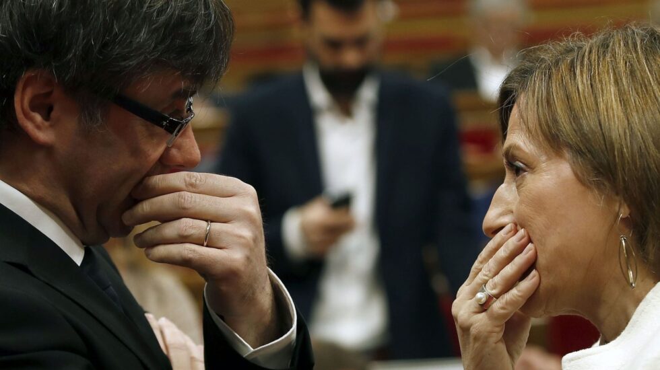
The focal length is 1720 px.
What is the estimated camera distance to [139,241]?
10.4ft

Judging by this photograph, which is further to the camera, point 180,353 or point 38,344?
point 180,353

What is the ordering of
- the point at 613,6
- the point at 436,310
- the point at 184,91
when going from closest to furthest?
the point at 184,91 → the point at 436,310 → the point at 613,6

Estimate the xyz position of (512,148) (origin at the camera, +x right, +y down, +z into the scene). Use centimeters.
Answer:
(35, -7, 328)

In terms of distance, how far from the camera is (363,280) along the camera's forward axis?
713 centimetres

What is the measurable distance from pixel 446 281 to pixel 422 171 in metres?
0.55

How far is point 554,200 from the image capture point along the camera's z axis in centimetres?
309

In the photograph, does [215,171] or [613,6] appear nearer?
[215,171]

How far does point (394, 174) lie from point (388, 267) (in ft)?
1.35

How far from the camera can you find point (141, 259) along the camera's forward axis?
21.8 feet

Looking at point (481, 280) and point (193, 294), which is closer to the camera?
point (481, 280)

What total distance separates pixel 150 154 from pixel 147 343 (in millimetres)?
375

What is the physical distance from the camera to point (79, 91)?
2957 millimetres

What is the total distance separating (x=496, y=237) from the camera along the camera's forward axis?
3.37 m

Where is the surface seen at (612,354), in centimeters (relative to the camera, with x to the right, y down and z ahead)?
(48, 29, 293)

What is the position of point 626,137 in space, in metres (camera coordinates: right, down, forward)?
(0.50, -0.08, 2.89)

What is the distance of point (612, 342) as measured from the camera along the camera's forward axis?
2.97 meters

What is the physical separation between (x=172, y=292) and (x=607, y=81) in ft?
11.8

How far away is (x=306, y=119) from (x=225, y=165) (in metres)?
0.40

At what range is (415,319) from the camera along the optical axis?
702 cm

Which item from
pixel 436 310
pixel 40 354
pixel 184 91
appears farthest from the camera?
pixel 436 310

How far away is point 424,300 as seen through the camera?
23.5 ft

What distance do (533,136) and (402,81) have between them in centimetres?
442
